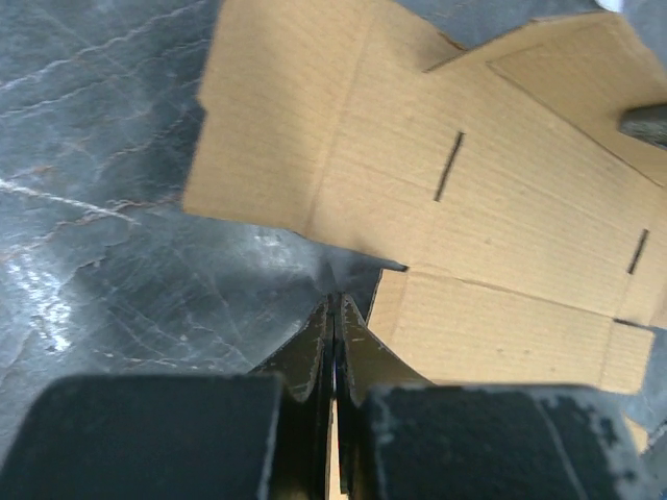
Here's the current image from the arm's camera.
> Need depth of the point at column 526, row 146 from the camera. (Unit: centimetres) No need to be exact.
19 cm
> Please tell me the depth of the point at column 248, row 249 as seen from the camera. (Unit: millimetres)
144 mm
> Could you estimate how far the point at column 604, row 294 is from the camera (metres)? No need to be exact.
0.25 m
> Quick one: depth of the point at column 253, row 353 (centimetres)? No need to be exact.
15 cm
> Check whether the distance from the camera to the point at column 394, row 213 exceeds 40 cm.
no
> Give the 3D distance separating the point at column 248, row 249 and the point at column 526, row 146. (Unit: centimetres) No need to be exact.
14 cm
